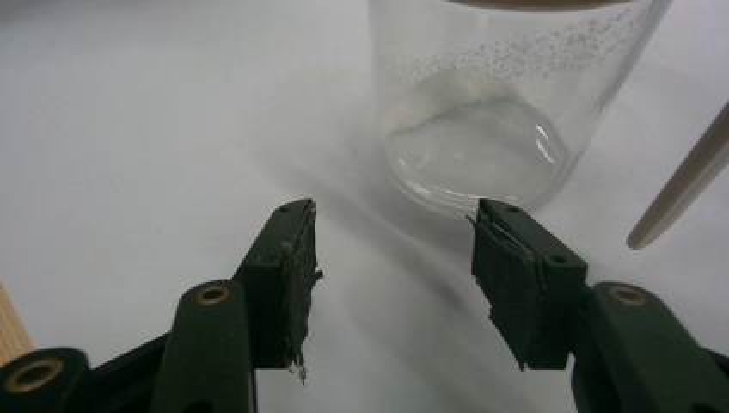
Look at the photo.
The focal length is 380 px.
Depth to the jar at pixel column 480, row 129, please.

Approximately 16.6cm

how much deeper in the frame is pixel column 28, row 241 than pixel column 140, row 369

Approximately 8.3cm

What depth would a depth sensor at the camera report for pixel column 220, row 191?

Approximately 15.4cm

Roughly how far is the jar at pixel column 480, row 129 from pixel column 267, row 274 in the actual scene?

Approximately 12.8cm

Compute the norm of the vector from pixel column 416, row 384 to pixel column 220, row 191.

Approximately 10.5cm

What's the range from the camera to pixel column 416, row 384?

Approximately 10.8cm

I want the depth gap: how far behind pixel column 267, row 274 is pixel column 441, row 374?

Approximately 4.0cm

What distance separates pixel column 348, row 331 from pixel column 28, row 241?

Approximately 13.0cm

